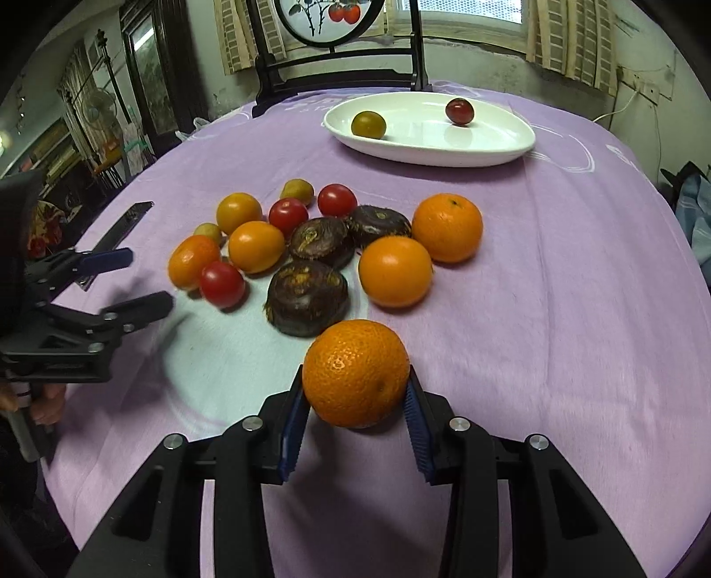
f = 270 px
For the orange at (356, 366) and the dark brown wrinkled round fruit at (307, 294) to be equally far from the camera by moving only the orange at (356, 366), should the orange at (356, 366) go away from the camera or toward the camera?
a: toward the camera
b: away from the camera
b
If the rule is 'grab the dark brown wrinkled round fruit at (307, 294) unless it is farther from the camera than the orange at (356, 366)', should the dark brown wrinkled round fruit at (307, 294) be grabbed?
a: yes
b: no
b
